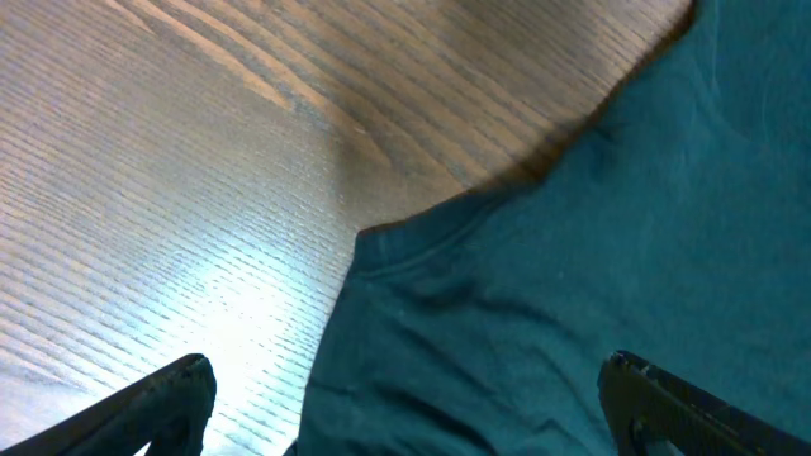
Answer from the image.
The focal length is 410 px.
Q1. Horizontal alignment with the garment at column 640, row 257 requires moving which way, left or right?
A1. Right

Q2. how far ahead of the gripper tips is the garment at column 640, row 257 along its axis
Use mm.
A2. 150 mm

